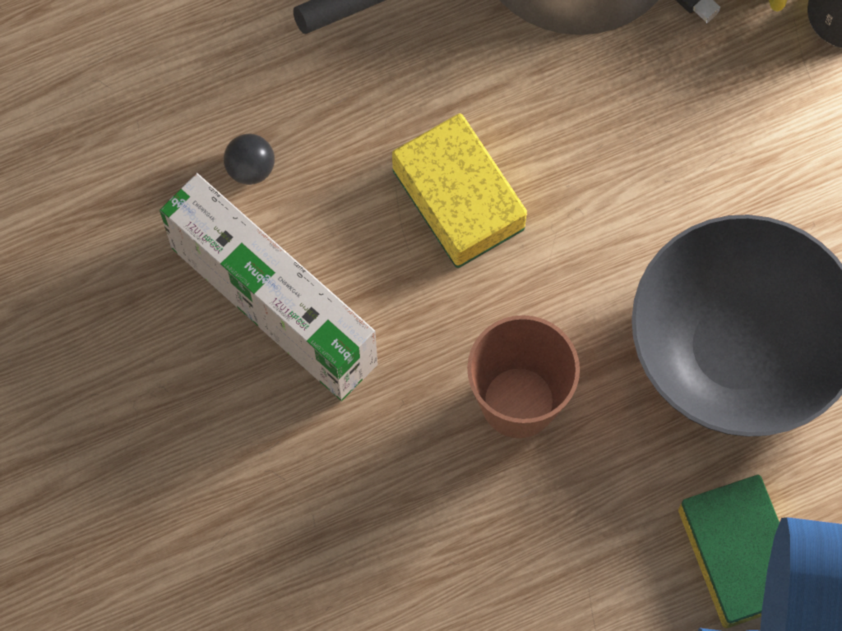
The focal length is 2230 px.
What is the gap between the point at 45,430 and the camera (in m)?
1.68

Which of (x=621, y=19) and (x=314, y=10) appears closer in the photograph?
(x=314, y=10)

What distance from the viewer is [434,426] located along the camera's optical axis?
5.517ft

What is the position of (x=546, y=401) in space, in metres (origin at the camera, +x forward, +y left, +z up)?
(1.683, -0.095, -0.065)

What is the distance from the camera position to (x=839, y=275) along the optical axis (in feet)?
5.45

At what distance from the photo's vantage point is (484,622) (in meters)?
1.64

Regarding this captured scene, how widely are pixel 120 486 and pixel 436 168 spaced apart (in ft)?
1.11

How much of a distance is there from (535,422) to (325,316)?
171mm

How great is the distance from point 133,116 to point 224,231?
6.93 inches

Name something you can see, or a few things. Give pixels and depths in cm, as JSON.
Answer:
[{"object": "ball", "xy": [248, 158], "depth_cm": 170.8}, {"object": "sponge", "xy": [733, 545], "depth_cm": 162.4}]

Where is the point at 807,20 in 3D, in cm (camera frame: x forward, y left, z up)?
(178.4, -31.0, 23.6)

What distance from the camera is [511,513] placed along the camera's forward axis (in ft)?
5.45

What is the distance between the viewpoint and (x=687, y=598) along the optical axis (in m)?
1.64

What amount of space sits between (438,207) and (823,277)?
0.29 m

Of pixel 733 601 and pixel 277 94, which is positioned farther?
pixel 277 94

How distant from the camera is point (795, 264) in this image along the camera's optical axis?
1689 mm

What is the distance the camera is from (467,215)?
1692 millimetres
